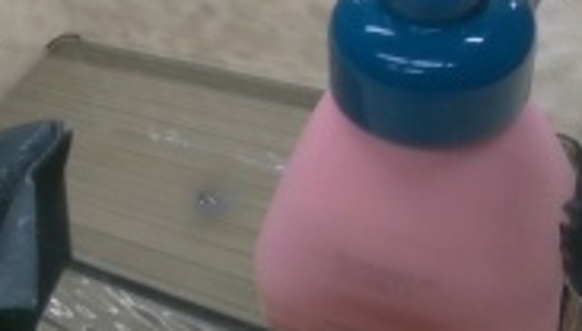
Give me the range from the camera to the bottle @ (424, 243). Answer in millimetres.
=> Approximately 136 mm.
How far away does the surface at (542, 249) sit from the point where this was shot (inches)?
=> About 5.6 in.
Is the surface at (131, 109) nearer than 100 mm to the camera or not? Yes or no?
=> No
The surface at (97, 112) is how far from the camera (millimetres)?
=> Approximately 315 mm.
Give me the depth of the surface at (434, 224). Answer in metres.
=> Around 0.134 m.
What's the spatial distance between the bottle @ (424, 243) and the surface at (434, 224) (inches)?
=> Straight line: 0.2 in.
